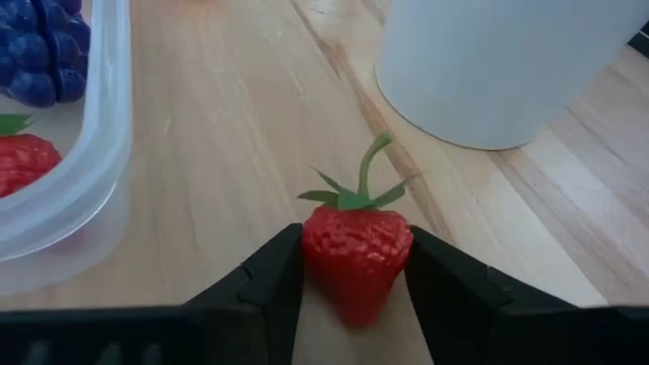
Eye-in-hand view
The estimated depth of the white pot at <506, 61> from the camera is 113 millimetres.
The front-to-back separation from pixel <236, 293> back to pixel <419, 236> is 33 millimetres.
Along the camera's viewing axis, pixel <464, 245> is 121 millimetres out.
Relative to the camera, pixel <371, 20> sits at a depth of 206 millimetres.
